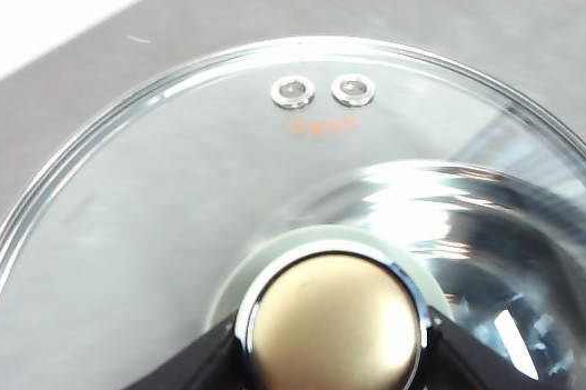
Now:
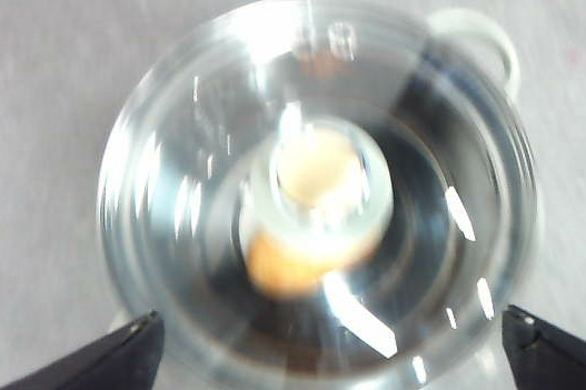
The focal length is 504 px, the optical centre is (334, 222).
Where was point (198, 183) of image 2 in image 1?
hidden
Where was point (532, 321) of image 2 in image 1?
on the gripper
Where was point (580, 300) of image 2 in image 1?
out of view
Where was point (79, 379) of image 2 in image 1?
on the gripper
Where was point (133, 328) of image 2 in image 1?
on the gripper
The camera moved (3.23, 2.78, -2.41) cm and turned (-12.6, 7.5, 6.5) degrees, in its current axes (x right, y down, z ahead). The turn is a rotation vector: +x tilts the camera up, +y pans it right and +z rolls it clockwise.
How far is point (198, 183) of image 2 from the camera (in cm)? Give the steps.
Same point in image 1: hidden, so can't triangulate
Estimated depth ≈ 33.7 cm
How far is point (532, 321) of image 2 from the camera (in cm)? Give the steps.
Same point in image 1: it moves with the camera, so can't triangulate
Estimated depth ≈ 11.8 cm
